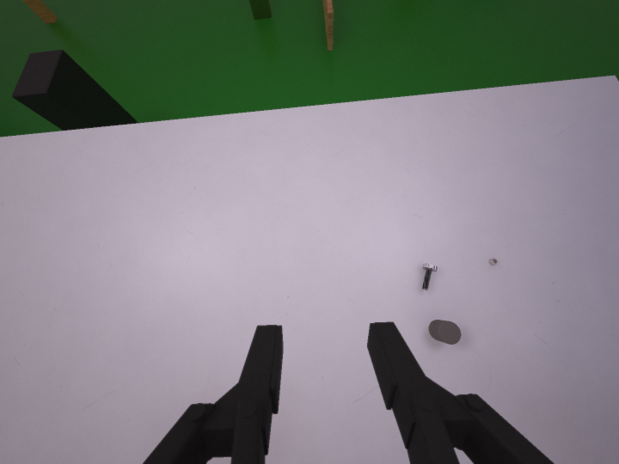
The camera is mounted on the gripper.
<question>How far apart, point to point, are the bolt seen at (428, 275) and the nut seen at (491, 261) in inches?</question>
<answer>3.8 inches</answer>
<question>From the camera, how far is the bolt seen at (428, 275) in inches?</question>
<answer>13.0 inches</answer>
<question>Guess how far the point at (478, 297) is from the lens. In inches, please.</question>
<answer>13.0 inches</answer>
